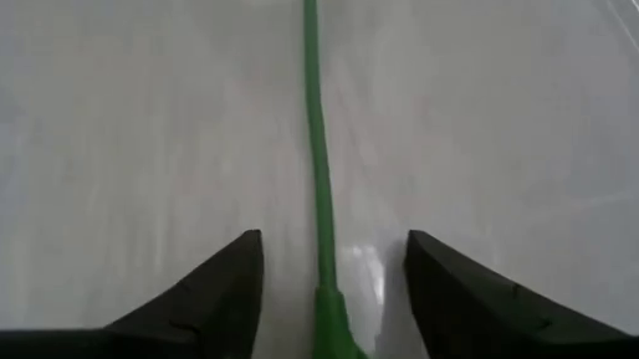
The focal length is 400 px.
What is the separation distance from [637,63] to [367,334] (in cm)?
12.9

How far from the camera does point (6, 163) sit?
11.7 cm

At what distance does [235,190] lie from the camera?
117 millimetres

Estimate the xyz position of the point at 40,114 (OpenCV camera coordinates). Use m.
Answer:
(-0.090, -0.021, 0.124)

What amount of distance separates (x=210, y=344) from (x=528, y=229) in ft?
0.313

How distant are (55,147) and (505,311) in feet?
0.420

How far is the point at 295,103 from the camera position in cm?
13.0

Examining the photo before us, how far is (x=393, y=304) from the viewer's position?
10.7 cm

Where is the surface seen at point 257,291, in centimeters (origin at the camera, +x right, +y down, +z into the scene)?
(-1.4, 2.6, 9.2)

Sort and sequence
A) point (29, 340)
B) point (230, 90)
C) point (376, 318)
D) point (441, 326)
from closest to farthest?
point (29, 340) < point (441, 326) < point (376, 318) < point (230, 90)

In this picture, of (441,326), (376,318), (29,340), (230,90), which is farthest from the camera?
(230,90)

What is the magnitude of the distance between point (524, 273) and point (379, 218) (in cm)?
4.1

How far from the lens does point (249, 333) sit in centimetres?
8.7

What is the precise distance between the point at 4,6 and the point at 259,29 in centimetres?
9.5

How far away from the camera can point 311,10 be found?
14.4cm

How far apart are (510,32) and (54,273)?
16.4 centimetres

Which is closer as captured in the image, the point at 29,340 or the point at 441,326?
the point at 29,340

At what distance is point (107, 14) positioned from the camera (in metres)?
0.140

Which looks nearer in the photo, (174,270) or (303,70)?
(174,270)

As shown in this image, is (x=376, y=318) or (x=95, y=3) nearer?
(x=376, y=318)

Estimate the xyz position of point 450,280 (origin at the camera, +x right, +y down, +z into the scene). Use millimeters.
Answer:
(25, 20, 79)

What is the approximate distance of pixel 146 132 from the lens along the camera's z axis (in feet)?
0.404

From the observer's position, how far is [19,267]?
0.105 meters
